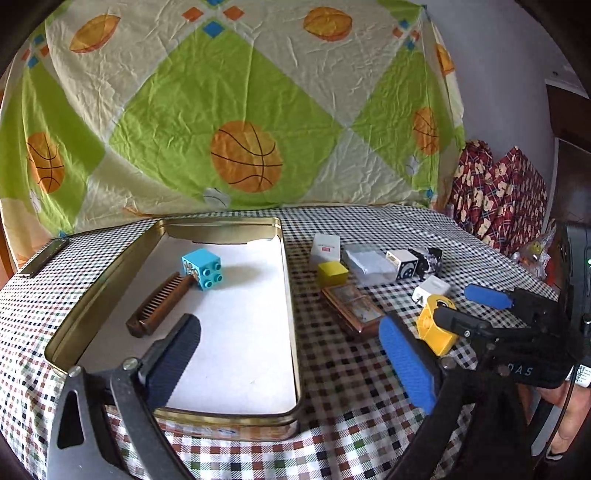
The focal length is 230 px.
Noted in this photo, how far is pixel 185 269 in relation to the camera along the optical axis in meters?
0.250

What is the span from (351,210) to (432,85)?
54.1cm

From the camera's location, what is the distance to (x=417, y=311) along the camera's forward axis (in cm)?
22.9

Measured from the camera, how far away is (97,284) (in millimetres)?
167

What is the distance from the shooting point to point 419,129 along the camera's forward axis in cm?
52.6

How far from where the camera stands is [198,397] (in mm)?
130

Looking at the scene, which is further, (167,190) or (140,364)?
(167,190)

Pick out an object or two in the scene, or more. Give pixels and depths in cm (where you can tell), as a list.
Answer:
- brown comb (159, 307): 19.0 cm
- gold tin (292, 314)
- yellow toy (436, 329): 16.8 cm
- blue toy brick (202, 268): 23.4 cm

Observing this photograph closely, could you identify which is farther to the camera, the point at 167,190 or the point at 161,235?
the point at 167,190

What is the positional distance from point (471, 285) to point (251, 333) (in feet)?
0.761

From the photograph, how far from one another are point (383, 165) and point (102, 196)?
2.341ft

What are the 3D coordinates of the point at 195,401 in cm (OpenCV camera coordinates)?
(-6.7, 10.7, 12.7)

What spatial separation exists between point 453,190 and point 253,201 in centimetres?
75.5

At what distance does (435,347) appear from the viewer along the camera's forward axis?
0.169 metres

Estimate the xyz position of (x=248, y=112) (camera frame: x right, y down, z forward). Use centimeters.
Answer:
(-8.2, -28.6, 39.2)

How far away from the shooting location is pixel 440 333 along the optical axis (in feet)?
0.540

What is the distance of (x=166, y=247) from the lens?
31.4 cm

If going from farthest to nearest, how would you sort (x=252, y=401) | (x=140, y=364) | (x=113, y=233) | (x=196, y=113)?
(x=113, y=233) → (x=196, y=113) → (x=252, y=401) → (x=140, y=364)
